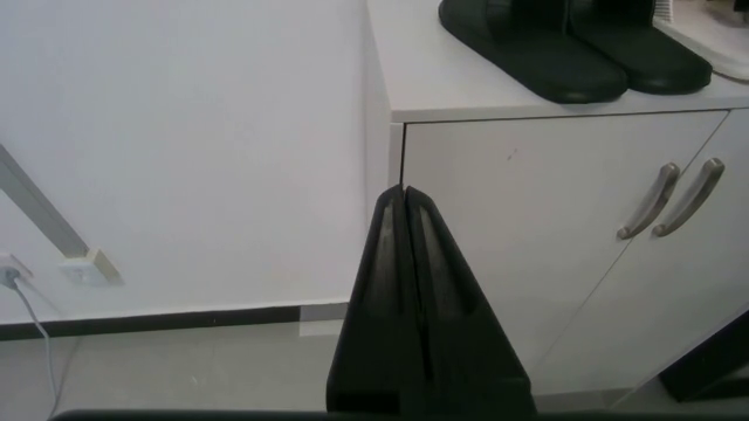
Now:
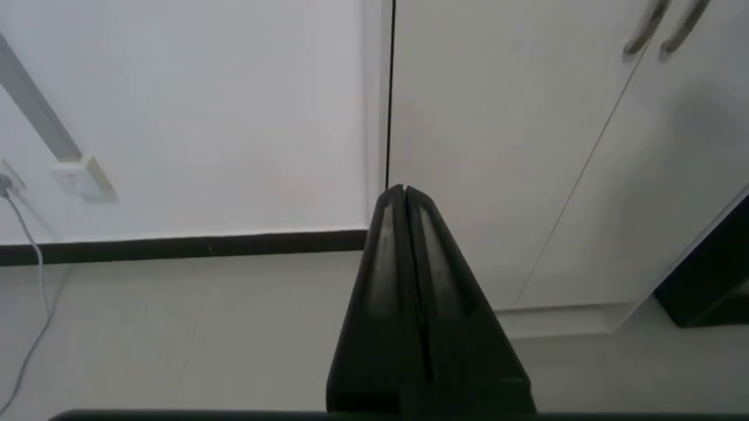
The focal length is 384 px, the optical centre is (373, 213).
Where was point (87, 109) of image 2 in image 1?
[92, 213]
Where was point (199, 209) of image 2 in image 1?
[203, 289]
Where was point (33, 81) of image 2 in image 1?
[40, 192]
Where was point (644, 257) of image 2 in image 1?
[639, 361]
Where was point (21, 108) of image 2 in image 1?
[28, 217]
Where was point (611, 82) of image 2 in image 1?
[608, 256]
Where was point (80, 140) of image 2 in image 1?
[85, 238]
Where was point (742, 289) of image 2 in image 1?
[737, 374]
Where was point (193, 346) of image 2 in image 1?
out of view
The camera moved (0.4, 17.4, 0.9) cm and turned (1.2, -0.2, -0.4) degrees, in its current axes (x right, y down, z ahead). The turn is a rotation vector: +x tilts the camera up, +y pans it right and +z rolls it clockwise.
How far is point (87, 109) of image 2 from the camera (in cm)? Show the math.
In image 1: (92, 213)
Lens distortion: small
With the camera's turn undone = (92, 213) rotated by (-1.2, 0.2, 0.4) degrees = (94, 219)
Shift in y = 219 − 109 = 110 px
Pixels from centre = 219 − 213 = 6 px
Depth = (focal length × move down − pixels from centre × move ahead) / shift = (384 × 17.4 − 6 × 0.9) / 110 = (6681.6 − 5.4) / 110 = 6676.2 / 110 = 60.7 cm
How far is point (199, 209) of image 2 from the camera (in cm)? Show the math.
In image 1: (203, 289)
Lens distortion: small
With the camera's turn undone = (203, 289) rotated by (-1.2, 0.2, 0.4) degrees = (203, 296)
Shift in y = 296 − 209 = 87 px
Pixels from centre = 296 − 213 = 83 px
Depth = (focal length × move down − pixels from centre × move ahead) / shift = (384 × 17.4 − 83 × 0.9) / 87 = (6681.6 − 74.7) / 87 = 6606.9 / 87 = 75.9 cm
